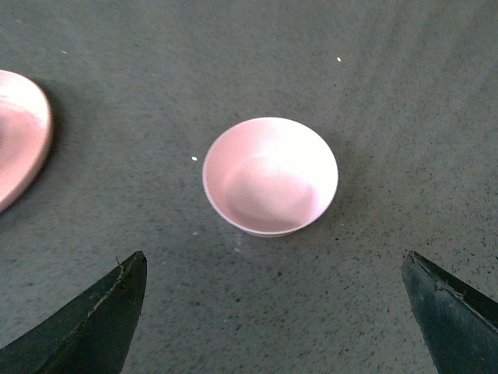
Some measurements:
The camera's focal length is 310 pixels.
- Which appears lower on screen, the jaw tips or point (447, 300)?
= point (447, 300)
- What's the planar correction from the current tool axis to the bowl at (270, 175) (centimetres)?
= right by 1.4, down by 8.2
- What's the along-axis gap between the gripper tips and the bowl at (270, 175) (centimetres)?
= 21.8
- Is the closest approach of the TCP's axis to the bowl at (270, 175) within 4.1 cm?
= no
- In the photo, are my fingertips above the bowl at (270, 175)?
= no
